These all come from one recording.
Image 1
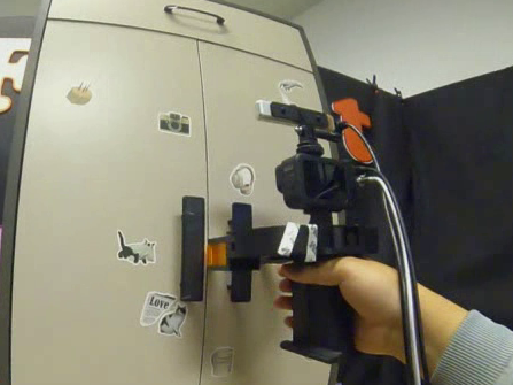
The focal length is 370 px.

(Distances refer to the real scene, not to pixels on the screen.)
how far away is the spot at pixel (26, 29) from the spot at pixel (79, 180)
The real-world distance between the spot at pixel (79, 180) and the spot at pixel (26, 29) is approximately 79.2 cm.

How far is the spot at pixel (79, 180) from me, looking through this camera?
The distance from the camera to the spot at pixel (79, 180) is 40.7 cm.

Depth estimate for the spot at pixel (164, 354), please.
From the viewpoint of this photo, the spot at pixel (164, 354) is 41.4 cm away.

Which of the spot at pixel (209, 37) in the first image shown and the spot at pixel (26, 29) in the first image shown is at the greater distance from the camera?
Checking the spot at pixel (209, 37) in the first image shown against the spot at pixel (26, 29) in the first image shown, the farther from the camera turns out to be the spot at pixel (26, 29) in the first image shown.

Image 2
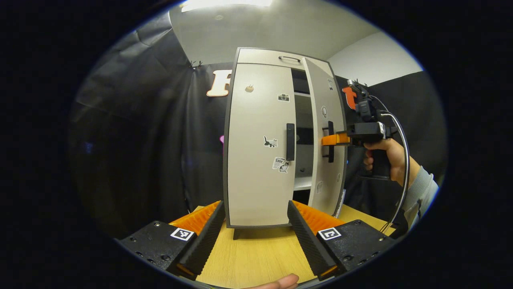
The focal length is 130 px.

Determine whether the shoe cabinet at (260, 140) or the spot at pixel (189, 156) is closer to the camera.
Of the shoe cabinet at (260, 140) and the spot at pixel (189, 156), nearest the camera position is the shoe cabinet at (260, 140).

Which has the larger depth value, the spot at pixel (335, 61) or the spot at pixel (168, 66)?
Between the spot at pixel (335, 61) and the spot at pixel (168, 66), the greater distance from the camera belongs to the spot at pixel (335, 61).

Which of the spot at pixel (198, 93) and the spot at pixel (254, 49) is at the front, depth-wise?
Comparing how far the spot at pixel (198, 93) and the spot at pixel (254, 49) are from the camera, the nearer is the spot at pixel (254, 49).

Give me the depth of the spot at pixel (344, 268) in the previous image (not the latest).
From where the picture was taken, the spot at pixel (344, 268) in the previous image (not the latest) is about 30.9 cm away.

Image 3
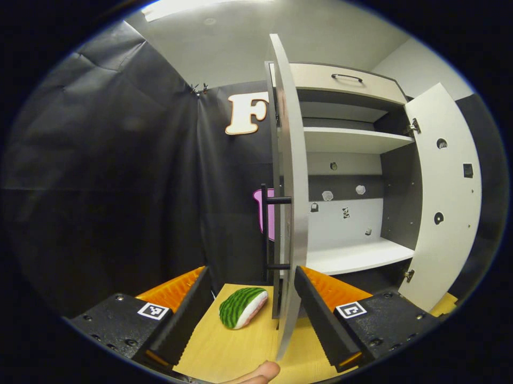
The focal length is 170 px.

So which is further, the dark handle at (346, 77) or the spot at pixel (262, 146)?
In this photo, of the dark handle at (346, 77) and the spot at pixel (262, 146), the more distant one is the spot at pixel (262, 146).

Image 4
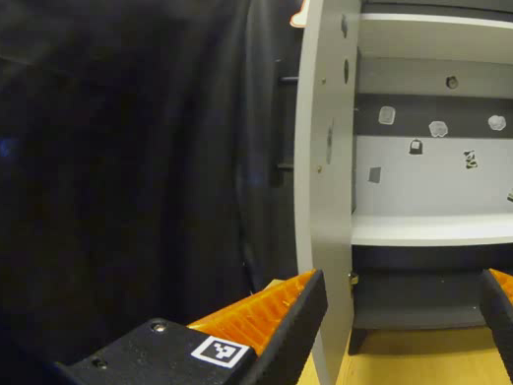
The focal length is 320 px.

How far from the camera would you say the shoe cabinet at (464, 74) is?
The shoe cabinet at (464, 74) is at a depth of 59.2 cm.

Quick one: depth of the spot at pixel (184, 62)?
The estimated depth of the spot at pixel (184, 62) from the camera is 74.3 cm.

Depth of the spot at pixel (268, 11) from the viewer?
From where the picture was taken, the spot at pixel (268, 11) is about 92.8 cm away.

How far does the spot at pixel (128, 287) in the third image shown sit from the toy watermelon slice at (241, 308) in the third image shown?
The toy watermelon slice at (241, 308) in the third image shown and the spot at pixel (128, 287) in the third image shown are 43.6 cm apart.

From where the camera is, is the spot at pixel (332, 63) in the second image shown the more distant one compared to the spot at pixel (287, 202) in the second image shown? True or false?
true

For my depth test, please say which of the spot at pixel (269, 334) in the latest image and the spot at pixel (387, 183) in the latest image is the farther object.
Of the spot at pixel (269, 334) in the latest image and the spot at pixel (387, 183) in the latest image, the one with the larger depth is the spot at pixel (387, 183) in the latest image.

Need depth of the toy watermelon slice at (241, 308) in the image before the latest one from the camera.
From the lens, the toy watermelon slice at (241, 308) in the image before the latest one is about 53.1 cm away.

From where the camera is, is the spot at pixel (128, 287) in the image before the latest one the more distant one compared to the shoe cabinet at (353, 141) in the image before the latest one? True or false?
false

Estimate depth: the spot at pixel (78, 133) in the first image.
The scene depth at the spot at pixel (78, 133) in the first image is 42.3 cm.

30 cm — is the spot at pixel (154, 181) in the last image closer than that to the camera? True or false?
false

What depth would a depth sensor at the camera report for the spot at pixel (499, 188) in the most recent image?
Seen from the camera, the spot at pixel (499, 188) in the most recent image lies at a depth of 62.3 cm.

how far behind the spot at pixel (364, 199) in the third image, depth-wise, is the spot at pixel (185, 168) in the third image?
Subtracting the depth of the spot at pixel (364, 199) in the third image from that of the spot at pixel (185, 168) in the third image gives 11.4 cm.

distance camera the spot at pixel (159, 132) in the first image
The distance between the lens and the spot at pixel (159, 132) in the first image is 48.5 cm.

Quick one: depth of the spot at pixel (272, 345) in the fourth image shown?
Measured from the camera, the spot at pixel (272, 345) in the fourth image shown is 9.9 cm away.

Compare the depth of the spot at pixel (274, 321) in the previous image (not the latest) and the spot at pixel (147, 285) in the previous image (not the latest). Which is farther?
Between the spot at pixel (274, 321) in the previous image (not the latest) and the spot at pixel (147, 285) in the previous image (not the latest), the greater distance from the camera belongs to the spot at pixel (274, 321) in the previous image (not the latest).

